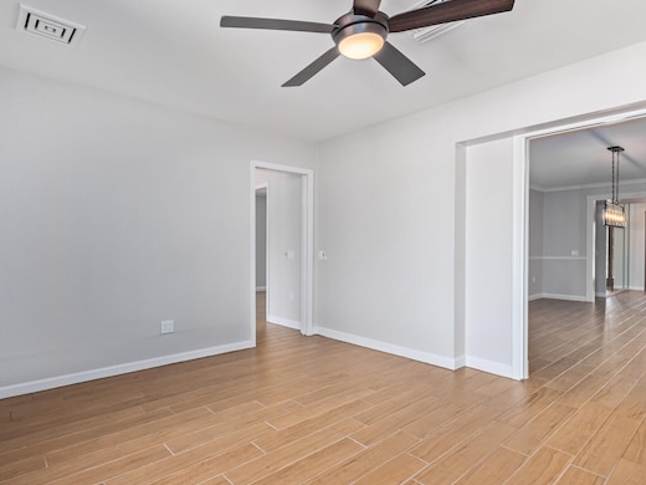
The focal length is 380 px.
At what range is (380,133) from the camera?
4.35 metres

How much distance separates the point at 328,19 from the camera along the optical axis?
2.31 metres

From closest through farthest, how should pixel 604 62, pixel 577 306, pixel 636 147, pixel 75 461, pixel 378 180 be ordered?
pixel 75 461
pixel 604 62
pixel 378 180
pixel 636 147
pixel 577 306

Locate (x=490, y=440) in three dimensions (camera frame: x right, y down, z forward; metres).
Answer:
(1.00, 1.20, 2.35)

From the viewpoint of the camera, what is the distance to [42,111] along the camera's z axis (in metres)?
3.02

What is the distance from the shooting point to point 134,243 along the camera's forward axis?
351cm

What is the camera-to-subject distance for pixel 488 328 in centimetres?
367

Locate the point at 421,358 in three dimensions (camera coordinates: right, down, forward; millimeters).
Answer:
(989, 1173, 3910)

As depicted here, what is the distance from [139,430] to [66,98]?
2.71 metres

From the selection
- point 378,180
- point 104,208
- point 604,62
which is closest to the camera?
point 604,62

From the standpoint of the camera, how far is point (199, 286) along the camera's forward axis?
13.0ft

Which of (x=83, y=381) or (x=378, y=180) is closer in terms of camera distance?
(x=83, y=381)

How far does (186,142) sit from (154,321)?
1.82 m

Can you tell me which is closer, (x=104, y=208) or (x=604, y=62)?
(x=604, y=62)

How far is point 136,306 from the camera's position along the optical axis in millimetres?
3511

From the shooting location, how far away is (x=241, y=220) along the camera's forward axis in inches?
169

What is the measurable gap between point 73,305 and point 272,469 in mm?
2275

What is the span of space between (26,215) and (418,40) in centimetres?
321

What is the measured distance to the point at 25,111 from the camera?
9.66ft

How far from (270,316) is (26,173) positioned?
3.71 metres

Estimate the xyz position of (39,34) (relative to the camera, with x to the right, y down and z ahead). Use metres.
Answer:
(-1.83, -1.34, 2.40)

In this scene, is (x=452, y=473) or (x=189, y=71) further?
(x=189, y=71)

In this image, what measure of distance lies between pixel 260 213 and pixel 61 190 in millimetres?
6734
